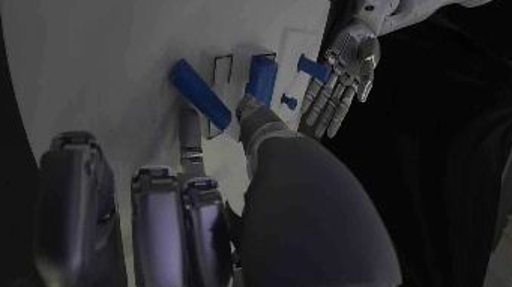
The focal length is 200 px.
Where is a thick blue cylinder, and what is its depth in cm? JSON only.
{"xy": [182, 77], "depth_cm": 11.6}
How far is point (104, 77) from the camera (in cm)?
8.7
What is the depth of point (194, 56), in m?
0.129
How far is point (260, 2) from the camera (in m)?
0.158
